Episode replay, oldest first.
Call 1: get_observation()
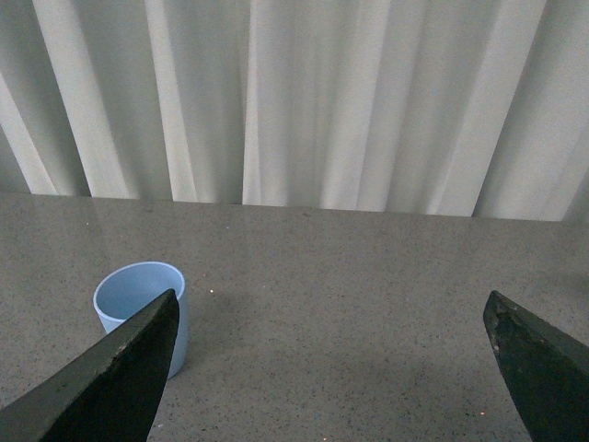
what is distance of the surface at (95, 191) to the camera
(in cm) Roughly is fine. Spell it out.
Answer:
Sixty-eight centimetres
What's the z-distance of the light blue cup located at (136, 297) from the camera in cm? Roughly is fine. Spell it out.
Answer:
Thirty-seven centimetres
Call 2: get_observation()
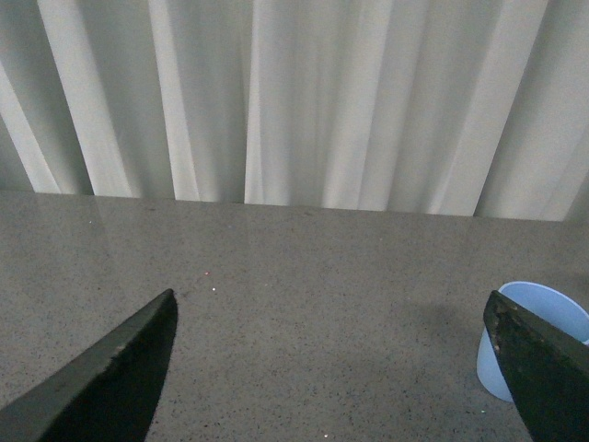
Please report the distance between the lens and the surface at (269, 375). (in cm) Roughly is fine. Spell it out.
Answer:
Thirty-eight centimetres
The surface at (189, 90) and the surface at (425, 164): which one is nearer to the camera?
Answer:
The surface at (189, 90)
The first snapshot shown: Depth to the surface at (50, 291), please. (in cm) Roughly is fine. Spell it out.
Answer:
Forty-seven centimetres
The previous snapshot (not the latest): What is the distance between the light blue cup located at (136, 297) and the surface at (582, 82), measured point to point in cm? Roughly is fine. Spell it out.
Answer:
Sixty-seven centimetres
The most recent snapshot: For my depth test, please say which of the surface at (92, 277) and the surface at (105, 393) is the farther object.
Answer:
The surface at (92, 277)
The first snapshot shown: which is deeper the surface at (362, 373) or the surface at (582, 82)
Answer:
The surface at (582, 82)
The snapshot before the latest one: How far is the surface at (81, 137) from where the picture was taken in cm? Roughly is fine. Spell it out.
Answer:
Sixty-one centimetres
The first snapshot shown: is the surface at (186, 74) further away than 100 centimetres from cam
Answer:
No
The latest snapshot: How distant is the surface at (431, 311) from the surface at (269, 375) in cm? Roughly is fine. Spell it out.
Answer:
Twenty-three centimetres
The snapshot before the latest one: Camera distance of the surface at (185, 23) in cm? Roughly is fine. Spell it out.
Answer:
Fifty-one centimetres
